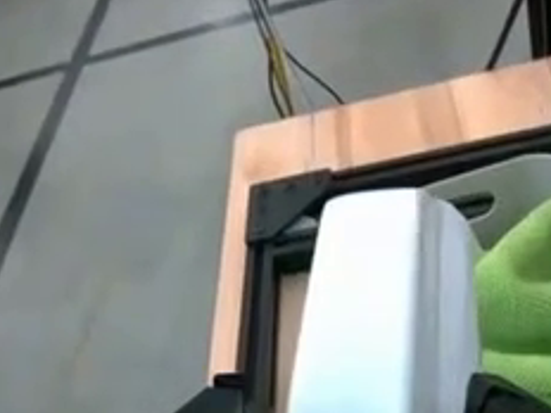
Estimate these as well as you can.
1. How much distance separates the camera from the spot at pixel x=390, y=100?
24.2 in
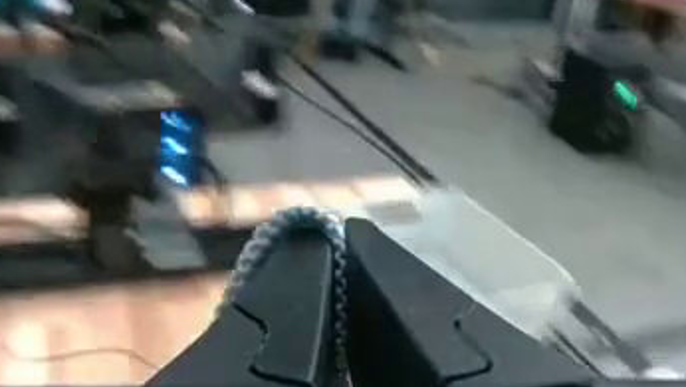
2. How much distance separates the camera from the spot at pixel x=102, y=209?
22.8 in
